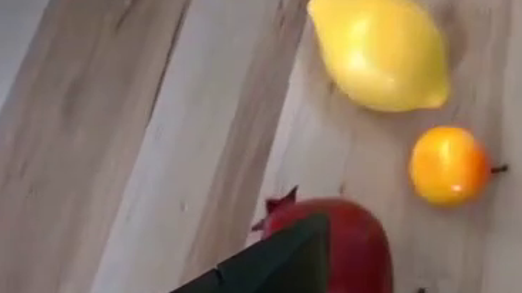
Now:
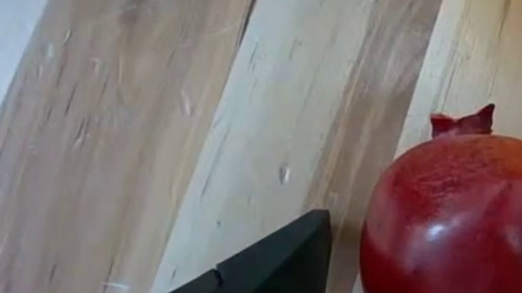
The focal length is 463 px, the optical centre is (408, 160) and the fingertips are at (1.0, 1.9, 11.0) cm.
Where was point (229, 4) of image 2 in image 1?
[141, 93]
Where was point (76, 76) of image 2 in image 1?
[27, 151]
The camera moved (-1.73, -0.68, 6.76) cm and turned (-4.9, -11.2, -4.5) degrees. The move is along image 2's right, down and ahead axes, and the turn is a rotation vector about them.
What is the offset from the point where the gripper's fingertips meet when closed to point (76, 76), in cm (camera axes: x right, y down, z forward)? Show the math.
Same point in image 1: (27, 151)
Lens distortion: small
With the camera's turn undone = (27, 151) rotated by (4.9, 11.2, 4.5) degrees = (160, 92)
Disparity in x = 160 − 76 = 84 px
Pixels from centre = 160 − 408 = -248 px
Depth = (focal length × move right − pixels from centre × move ahead) ÷ disparity = (463 × (-1.73) − (-248) × 6.76) ÷ 84 = (-800.99 − (-1676.48)) ÷ 84 = 875.49 ÷ 84 = 10.4 cm
Right of the camera = (x − centre x) × depth ÷ focal length = (76 − 408) × 10.4 ÷ 463 = -7.5 cm
Down from the camera = (y − centre y) × depth ÷ focal length = (76 − 160) × 10.4 ÷ 463 = -1.9 cm
Offset = (right, down, depth) − fingertips = (-7.5, -1.9, 10.4) − (1.0, 1.9, 11.0) = (-8.5, -3.8, -0.6) cm
Between the fingers? no
